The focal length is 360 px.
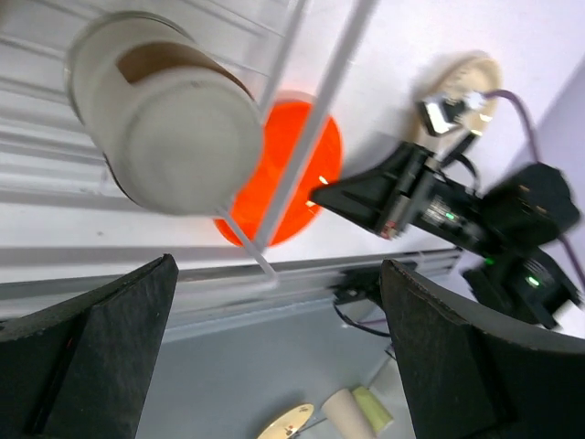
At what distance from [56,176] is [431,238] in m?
0.610

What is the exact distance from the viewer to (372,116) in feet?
1.278

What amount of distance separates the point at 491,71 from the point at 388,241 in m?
0.276

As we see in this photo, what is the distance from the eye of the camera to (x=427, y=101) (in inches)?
14.05

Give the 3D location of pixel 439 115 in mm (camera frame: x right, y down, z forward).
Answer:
(148, -106, 355)

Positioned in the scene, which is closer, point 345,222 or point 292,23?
point 292,23

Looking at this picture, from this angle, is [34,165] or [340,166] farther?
[340,166]

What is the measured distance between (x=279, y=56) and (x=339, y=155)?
0.402 feet

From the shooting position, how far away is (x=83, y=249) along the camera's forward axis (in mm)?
289

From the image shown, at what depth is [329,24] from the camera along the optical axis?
29.7 centimetres

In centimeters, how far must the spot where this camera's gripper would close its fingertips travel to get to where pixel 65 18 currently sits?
18.8

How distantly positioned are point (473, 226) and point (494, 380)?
13.20 inches

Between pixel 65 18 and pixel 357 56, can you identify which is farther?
pixel 357 56

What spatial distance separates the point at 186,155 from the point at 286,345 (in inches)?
19.56

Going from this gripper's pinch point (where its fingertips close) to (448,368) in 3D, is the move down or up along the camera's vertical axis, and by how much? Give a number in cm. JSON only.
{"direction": "down", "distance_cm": 1.7}

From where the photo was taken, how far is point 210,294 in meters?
0.407

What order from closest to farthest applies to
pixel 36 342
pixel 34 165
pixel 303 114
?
1. pixel 36 342
2. pixel 34 165
3. pixel 303 114

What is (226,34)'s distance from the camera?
0.837 ft

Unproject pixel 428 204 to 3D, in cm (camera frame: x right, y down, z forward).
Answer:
(13.9, -1.8, 36.3)

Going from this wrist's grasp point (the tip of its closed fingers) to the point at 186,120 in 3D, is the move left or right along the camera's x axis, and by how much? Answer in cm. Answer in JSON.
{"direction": "left", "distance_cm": 3.4}

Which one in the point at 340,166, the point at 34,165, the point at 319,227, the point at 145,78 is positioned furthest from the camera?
the point at 319,227

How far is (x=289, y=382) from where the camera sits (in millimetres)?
685

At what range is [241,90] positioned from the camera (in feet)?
0.482

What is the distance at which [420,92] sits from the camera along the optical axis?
0.412 m

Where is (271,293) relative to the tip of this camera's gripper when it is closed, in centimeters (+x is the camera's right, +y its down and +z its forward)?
(-2.0, 7.7, 32.5)

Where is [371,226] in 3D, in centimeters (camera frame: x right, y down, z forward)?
(8.6, 0.5, 38.2)
